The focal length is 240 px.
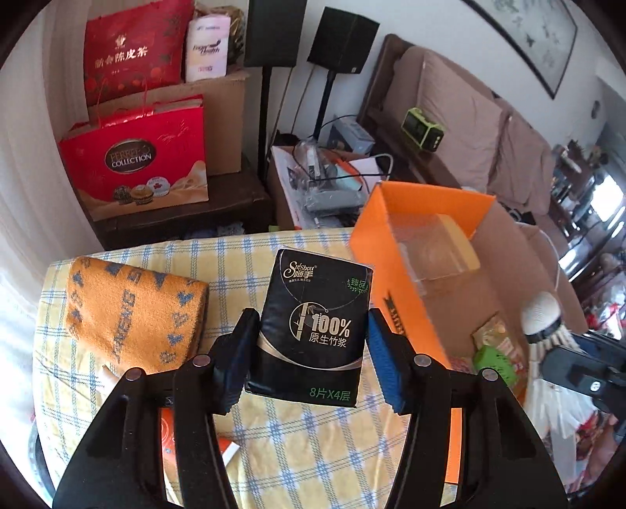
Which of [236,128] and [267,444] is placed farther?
[236,128]

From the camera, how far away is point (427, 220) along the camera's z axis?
0.26m

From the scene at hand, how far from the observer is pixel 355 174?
63.9 centimetres

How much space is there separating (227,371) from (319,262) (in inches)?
2.70

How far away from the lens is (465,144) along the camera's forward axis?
2.404 feet

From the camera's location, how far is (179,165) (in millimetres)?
423

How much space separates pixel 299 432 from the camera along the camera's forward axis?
15.7 cm

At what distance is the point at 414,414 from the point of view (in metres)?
0.05

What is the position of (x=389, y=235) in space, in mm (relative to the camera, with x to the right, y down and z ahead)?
(63, -13, 186)

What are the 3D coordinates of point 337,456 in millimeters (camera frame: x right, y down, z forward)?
(22, 170, 147)

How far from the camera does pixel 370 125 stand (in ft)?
2.70

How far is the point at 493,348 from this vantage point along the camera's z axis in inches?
8.21

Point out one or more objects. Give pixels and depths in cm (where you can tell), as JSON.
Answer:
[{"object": "shuttlecock", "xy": [542, 313]}, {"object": "checked tablecloth", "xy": [274, 442], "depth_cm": 14.8}, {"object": "orange cardboard box", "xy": [379, 271], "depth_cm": 21.3}, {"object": "black tissue pack", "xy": [315, 321], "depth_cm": 10.6}, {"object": "folded orange towel", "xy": [137, 313], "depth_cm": 14.7}]

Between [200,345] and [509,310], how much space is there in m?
0.41

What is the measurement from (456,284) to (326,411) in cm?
21.0

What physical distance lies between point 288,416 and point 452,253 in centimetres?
22.8

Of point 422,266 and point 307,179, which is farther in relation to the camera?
point 307,179

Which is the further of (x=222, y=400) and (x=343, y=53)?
(x=343, y=53)
